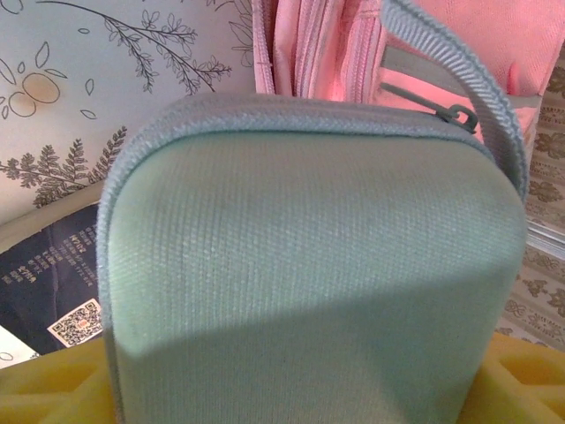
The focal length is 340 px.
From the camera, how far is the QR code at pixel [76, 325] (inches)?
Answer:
The depth is 7.2 inches.
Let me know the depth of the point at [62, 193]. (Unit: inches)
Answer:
Somewhere near 6.4 inches.
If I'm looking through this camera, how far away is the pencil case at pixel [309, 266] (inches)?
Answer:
It's roughly 2.0 inches from the lens.
